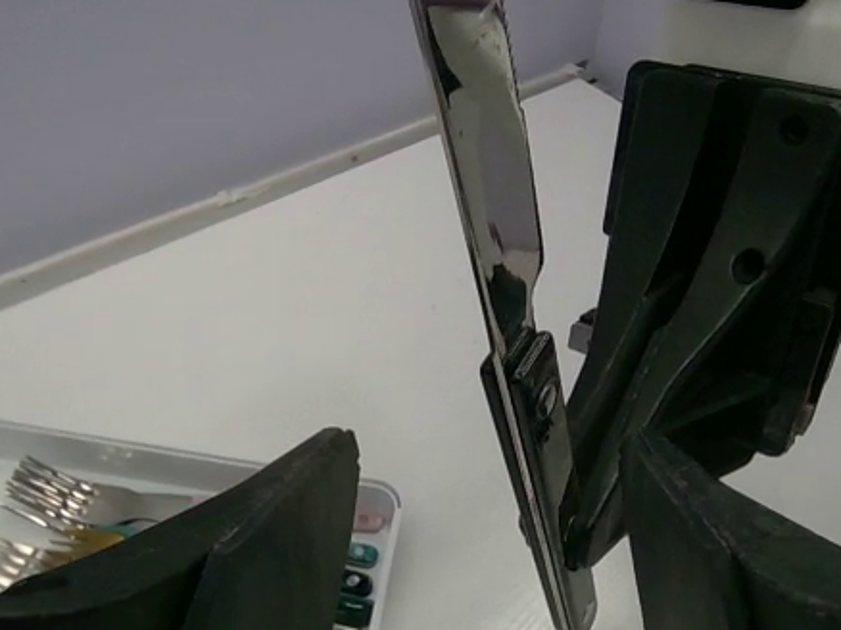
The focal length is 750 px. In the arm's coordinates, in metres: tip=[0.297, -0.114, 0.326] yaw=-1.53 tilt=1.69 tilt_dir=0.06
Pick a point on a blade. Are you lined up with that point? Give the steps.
Blade: at (469, 31)
Spot straight below the gripper: (486, 436)
Error right in the image: about -0.013 m
Error up in the image: about 0.023 m
Image right, in the arm's axes = (cos(yaw), sin(yaw)) = (cos(-1.53), sin(-1.53)) = (0.041, -0.999)
Image up, in the arm's axes = (-sin(yaw), cos(yaw)) = (0.999, 0.041)
Move = error right * image right + error up * image up = -0.013 * (0.041, -0.999) + 0.023 * (0.999, 0.041) = (0.022, 0.014) m
New position = tip + move = (0.297, -0.114) + (0.022, 0.014) = (0.319, -0.100) m
Distance to move = sqrt(0.022^2 + 0.014^2) = 0.026 m
Lined up (within 0.02 m)? 0.026 >= 0.02, so no
